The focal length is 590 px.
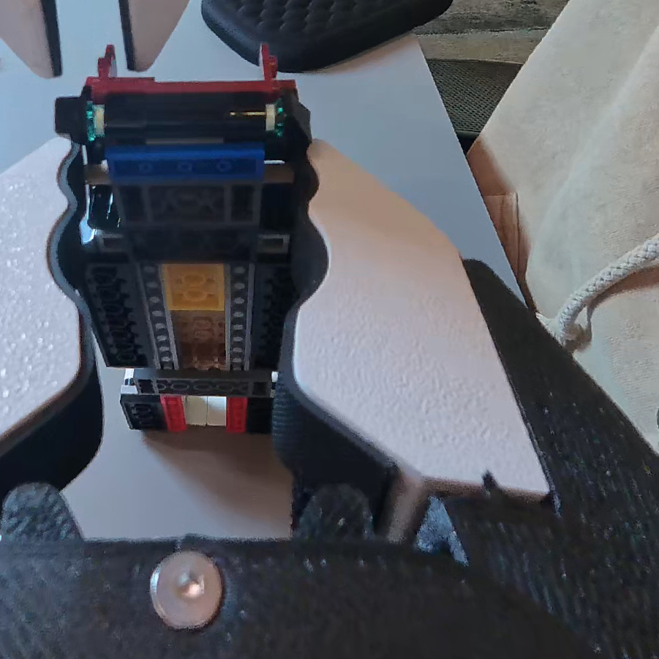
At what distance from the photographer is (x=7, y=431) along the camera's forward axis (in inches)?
2.54

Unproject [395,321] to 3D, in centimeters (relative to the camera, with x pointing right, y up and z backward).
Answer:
(0.9, 0.2, -8.8)

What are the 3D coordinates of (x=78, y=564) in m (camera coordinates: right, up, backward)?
(-0.022, -0.020, -0.054)

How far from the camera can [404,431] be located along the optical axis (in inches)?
2.97

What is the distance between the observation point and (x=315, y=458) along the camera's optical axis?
0.079 m

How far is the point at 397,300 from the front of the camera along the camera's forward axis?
0.298 ft

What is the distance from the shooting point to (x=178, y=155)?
0.362 feet

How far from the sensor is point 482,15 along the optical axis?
1694 mm

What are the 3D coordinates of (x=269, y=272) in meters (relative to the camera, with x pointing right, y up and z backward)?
(-0.015, 0.014, -0.148)

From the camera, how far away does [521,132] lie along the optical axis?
1.139 feet

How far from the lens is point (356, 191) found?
0.110 meters

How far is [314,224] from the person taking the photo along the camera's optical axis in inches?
3.94
